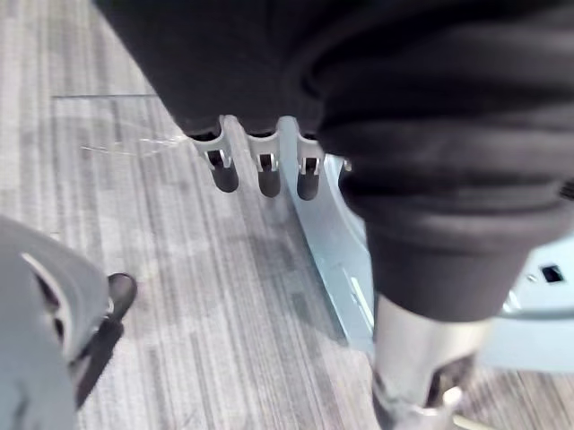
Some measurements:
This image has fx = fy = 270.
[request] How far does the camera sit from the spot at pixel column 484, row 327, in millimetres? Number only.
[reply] 65
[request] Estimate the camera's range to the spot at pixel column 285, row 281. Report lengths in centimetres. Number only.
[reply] 60.3
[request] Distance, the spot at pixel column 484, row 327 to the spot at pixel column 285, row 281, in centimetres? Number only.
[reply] 55.2
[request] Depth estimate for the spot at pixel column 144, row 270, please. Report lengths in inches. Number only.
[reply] 21.5
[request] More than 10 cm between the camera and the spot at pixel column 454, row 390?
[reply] No
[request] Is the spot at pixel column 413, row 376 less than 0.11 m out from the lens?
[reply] Yes
